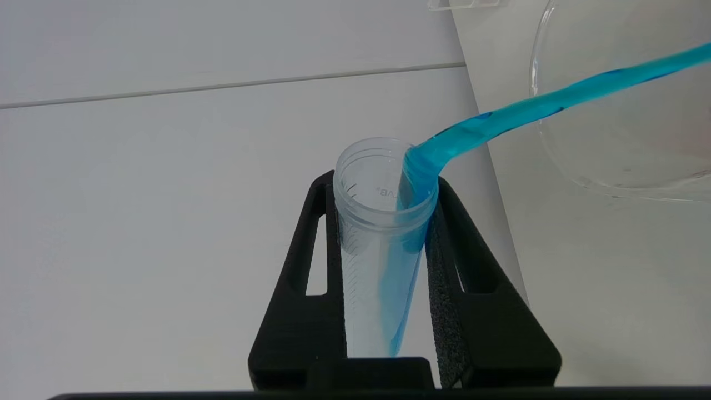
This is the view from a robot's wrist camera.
Which is farther from the spot the photo was taken from, point (x=321, y=50) or point (x=195, y=235)?
A. point (x=321, y=50)
B. point (x=195, y=235)
A.
Which is farther from the spot the photo was taken from, point (x=686, y=243) or point (x=62, y=106)?
A. point (x=686, y=243)
B. point (x=62, y=106)
B.
Estimate depth: point (x=116, y=343).
A. 32.8 cm
B. 16.0 cm
A.
Compute the depth of point (x=121, y=363) in camera coordinates.
A. 32.4 cm
B. 3.3 cm
C. 15.1 cm
D. 7.0 cm
A.
Check: point (x=245, y=181) nearer than 90 cm to camera?
A. No
B. Yes
B.
